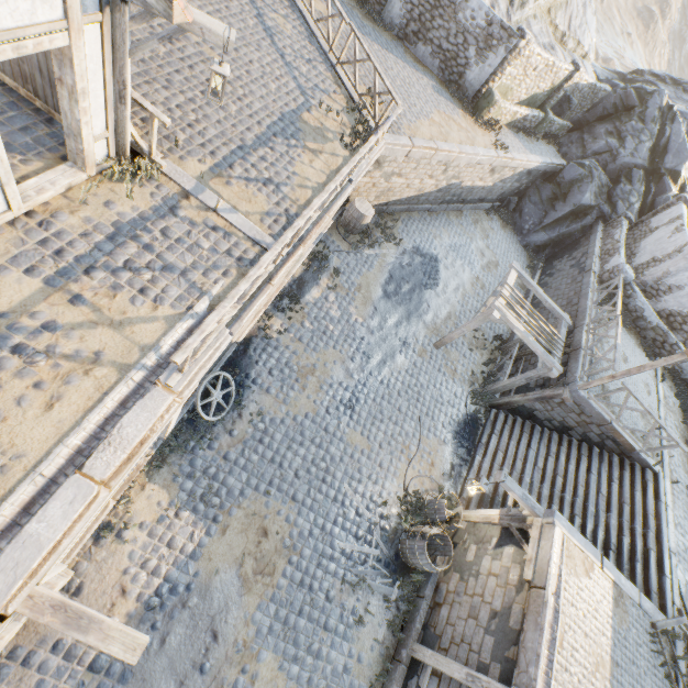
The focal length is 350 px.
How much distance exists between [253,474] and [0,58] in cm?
809

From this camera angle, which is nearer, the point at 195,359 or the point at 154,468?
the point at 195,359

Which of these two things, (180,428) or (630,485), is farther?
(630,485)

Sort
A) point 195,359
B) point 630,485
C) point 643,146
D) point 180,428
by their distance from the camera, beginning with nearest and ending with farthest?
point 195,359, point 180,428, point 630,485, point 643,146

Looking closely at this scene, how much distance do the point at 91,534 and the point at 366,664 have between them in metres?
6.66

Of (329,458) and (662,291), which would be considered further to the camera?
(662,291)

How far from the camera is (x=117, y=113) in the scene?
5803 millimetres

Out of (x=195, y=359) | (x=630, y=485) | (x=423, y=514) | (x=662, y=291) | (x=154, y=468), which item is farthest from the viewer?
(x=662, y=291)

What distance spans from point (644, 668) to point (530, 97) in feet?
76.7

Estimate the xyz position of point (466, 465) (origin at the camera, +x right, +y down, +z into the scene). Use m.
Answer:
(4.17, 4.15, 12.04)

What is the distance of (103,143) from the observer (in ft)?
19.8

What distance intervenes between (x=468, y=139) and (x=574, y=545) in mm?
15442

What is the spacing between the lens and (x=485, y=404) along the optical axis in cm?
1360

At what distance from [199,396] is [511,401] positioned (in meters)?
10.7

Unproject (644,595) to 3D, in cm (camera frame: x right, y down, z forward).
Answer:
(786, 658, 925)

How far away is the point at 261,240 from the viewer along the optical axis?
24.3 feet

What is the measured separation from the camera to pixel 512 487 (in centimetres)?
850

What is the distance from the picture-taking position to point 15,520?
4056 mm

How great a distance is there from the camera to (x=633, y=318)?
1539cm

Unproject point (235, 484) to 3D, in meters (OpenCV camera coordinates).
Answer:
(-2.57, 3.32, 8.35)

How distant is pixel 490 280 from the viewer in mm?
17800

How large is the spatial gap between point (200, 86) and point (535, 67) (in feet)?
54.7

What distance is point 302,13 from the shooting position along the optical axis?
494 inches
